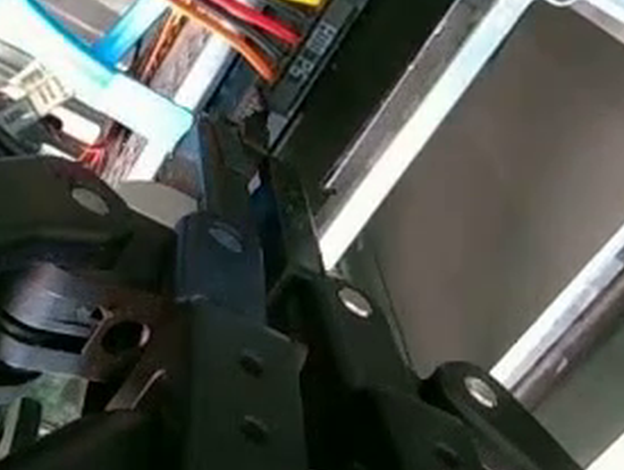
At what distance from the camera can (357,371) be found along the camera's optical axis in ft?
0.362

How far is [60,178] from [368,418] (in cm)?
4.8

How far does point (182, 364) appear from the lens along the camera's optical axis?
0.296 feet

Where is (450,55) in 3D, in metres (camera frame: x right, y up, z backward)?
(0.024, 0.032, -0.166)

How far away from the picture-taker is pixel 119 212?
112 mm

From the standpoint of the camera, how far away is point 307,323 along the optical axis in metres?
0.122

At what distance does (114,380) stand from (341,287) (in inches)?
1.44

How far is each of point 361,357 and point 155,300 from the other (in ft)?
0.087

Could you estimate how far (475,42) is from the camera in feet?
0.535

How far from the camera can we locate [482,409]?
0.117 meters

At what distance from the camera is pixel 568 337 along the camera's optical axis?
17.7 cm

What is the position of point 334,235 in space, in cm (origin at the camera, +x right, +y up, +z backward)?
(0.4, 0.0, -17.9)

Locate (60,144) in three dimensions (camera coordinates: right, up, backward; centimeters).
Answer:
(-8.1, 2.9, -28.2)

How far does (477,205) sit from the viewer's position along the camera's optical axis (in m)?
0.266

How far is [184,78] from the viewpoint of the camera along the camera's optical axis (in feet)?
0.565

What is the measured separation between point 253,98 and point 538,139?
0.109m
